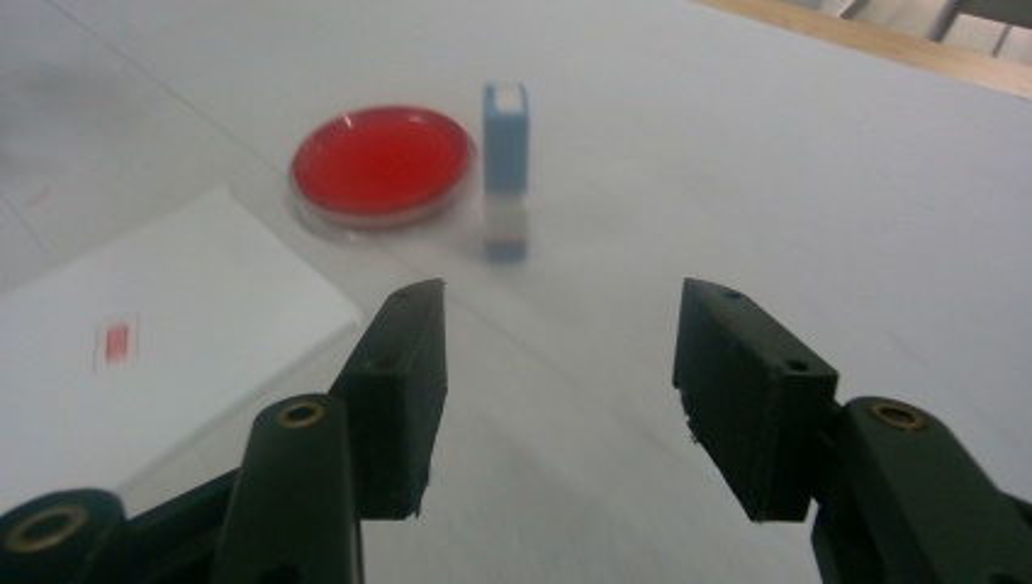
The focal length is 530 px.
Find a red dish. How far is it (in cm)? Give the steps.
Pixel: (380, 164)
Opposite edges: (293, 166), (466, 166)
Apparent size = 466 − 293 = 173 px
True size ≈ 7.4 cm
Distance from the camera = focal length × true size / apparent size = 530 × 7.4 / 173 = 22.7 cm
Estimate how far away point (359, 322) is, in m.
0.19
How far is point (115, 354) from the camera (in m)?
0.18
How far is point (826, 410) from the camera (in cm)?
6.9
